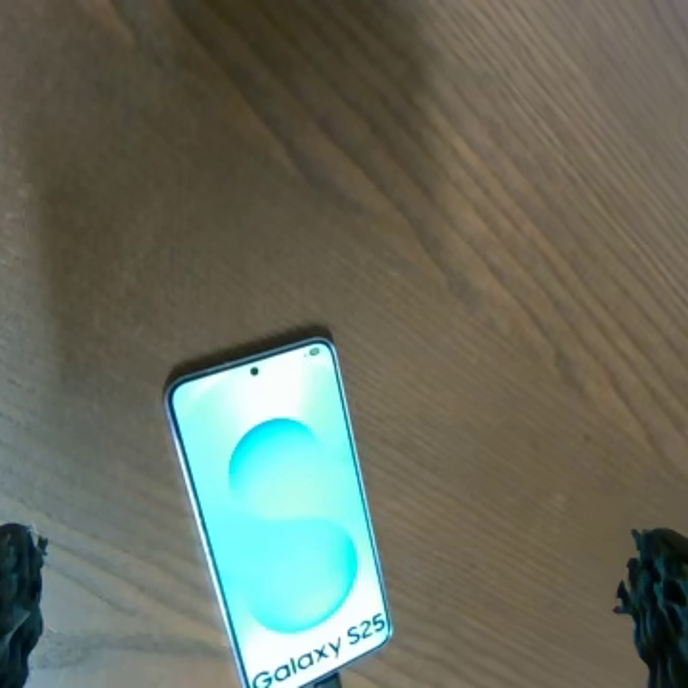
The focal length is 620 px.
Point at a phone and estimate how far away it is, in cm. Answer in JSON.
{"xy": [260, 427], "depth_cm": 24.3}
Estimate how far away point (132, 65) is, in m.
0.22
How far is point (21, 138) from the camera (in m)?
0.20
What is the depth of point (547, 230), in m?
0.31
